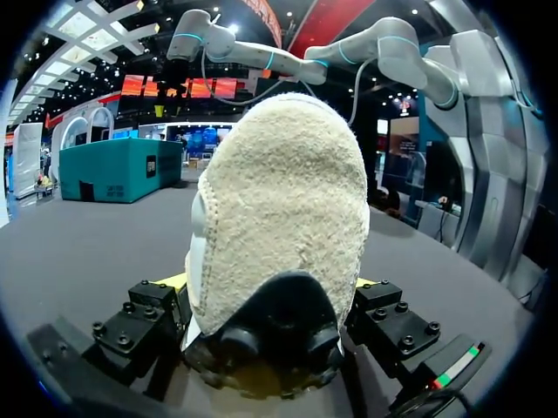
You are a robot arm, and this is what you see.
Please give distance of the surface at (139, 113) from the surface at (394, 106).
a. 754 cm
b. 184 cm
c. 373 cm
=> a. 754 cm
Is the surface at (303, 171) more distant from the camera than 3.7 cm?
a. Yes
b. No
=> a. Yes
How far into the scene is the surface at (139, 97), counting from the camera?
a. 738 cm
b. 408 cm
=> b. 408 cm
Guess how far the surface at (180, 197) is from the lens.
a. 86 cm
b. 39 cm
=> b. 39 cm
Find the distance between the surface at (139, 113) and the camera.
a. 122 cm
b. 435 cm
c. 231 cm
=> b. 435 cm
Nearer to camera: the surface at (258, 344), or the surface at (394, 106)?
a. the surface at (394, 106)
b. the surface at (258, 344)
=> b. the surface at (258, 344)
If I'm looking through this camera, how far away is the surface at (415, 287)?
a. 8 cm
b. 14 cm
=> b. 14 cm
